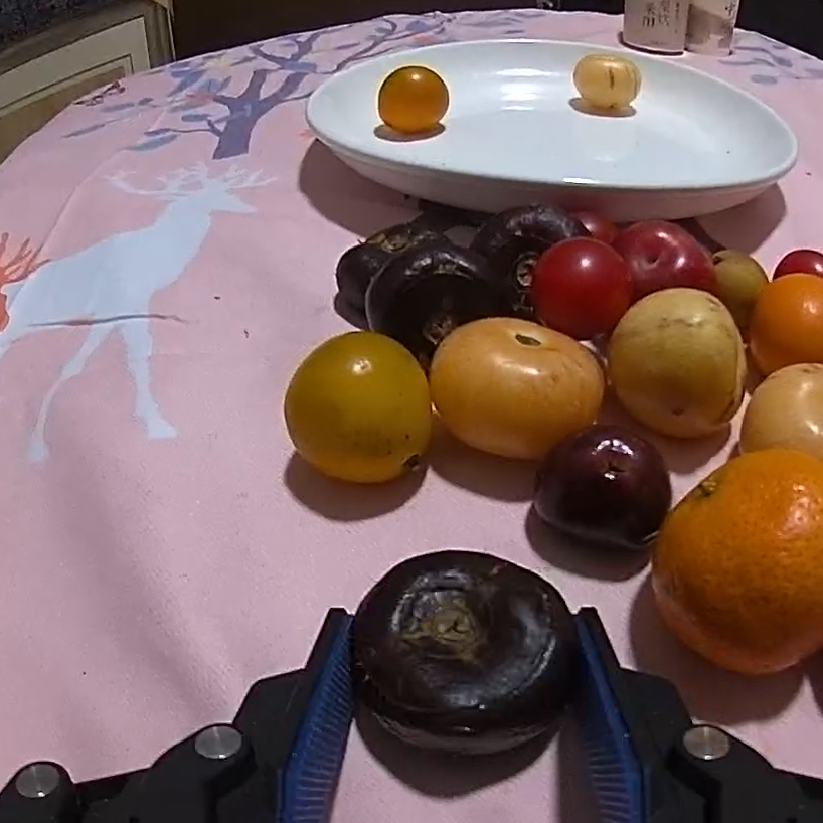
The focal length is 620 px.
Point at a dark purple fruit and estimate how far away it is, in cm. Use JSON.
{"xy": [606, 480], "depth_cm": 13.1}
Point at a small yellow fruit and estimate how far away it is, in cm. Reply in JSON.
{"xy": [359, 398], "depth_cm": 14.1}
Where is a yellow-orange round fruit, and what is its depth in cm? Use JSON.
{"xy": [762, 557], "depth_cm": 10.0}
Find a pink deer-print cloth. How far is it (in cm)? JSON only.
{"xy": [63, 530], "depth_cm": 14.8}
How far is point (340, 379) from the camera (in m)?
0.141
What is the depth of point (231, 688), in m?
0.122
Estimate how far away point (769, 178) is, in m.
0.214
